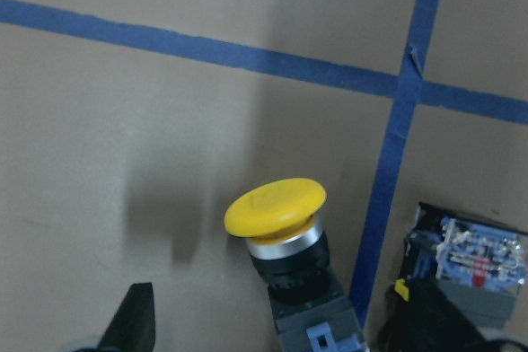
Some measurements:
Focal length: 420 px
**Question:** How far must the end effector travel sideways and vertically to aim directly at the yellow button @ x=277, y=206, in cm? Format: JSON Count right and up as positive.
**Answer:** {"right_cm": 0, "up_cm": 4}

